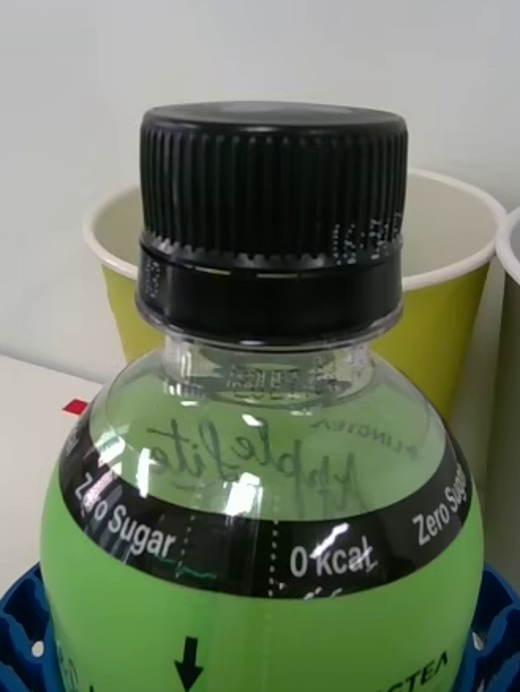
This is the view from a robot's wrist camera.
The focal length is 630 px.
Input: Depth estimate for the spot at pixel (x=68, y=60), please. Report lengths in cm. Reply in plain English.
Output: From the lens, the spot at pixel (x=68, y=60) is about 44.2 centimetres away.
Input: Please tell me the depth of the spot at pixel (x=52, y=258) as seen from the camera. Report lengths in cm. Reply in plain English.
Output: The spot at pixel (x=52, y=258) lies at roughly 55.2 centimetres from the camera.
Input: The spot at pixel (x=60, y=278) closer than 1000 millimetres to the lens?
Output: yes
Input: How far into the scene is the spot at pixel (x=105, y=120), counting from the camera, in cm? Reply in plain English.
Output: Along the camera's viewing axis, the spot at pixel (x=105, y=120) is 45.5 centimetres out.
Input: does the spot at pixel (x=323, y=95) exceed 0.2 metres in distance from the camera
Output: yes
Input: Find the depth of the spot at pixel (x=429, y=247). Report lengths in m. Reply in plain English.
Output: Measured from the camera, the spot at pixel (x=429, y=247) is 0.358 metres away.
